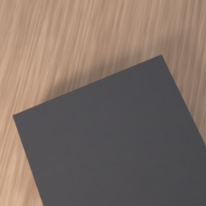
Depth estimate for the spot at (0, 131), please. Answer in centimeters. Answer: 35.7 centimeters or so.
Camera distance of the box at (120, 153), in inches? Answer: Estimated at 11.0 inches.
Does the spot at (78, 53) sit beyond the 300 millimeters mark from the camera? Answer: yep
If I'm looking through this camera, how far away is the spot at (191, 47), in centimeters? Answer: Maybe 38.8 centimeters.
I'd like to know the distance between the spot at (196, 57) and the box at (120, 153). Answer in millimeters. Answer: About 213 millimeters, straight-line.
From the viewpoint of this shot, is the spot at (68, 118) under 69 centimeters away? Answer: yep
